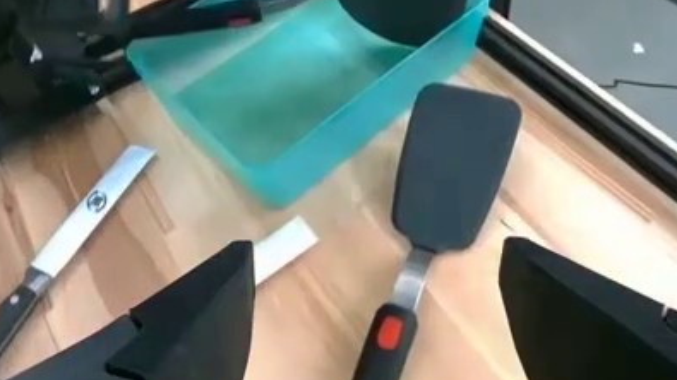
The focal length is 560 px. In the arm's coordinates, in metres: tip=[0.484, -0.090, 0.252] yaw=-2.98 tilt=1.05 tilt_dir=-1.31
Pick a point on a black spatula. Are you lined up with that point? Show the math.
Black spatula: pixel (451, 165)
Where the gripper would land if lowered straight down: below the picture
Gap right in the picture: about 0.036 m
Gap up in the picture: about 0.198 m
Picture right, in the arm's axes = (cos(yaw), sin(yaw)) = (cos(-2.98), sin(-2.98)) = (-0.987, -0.161)
Picture up, in the arm's axes = (-sin(yaw), cos(yaw)) = (0.161, -0.987)
Move = gap right * picture right + gap up * picture up = 0.036 * (-0.987, -0.161) + 0.198 * (0.161, -0.987) = (-0.004, -0.201) m
Target = tip + move = (0.484, -0.090) + (-0.004, -0.201) = (0.480, -0.291) m
Length of the move = sqrt((-0.004)^2 + (-0.201)^2) = 0.201 m
Lined up (within 0.02 m)? 0.201 >= 0.02, so no
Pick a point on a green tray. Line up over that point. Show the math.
Green tray: pixel (288, 96)
Where the gripper would land if lowered straight down: below the picture
Gap right in the picture: about -0.093 m
Gap up in the picture: about 0.303 m
Picture right, in the arm's axes = (cos(yaw), sin(yaw)) = (cos(-2.98), sin(-2.98)) = (-0.987, -0.161)
Picture up, in the arm's axes = (-sin(yaw), cos(yaw)) = (0.161, -0.987)
Move = gap right * picture right + gap up * picture up = -0.093 * (-0.987, -0.161) + 0.303 * (0.161, -0.987) = (0.141, -0.284) m
Target = tip + move = (0.484, -0.090) + (0.141, -0.284) = (0.625, -0.374) m
Length of the move = sqrt(0.141^2 + (-0.284)^2) = 0.317 m
Lined up to begin with (within 0.02 m)? 0.317 >= 0.02, so no
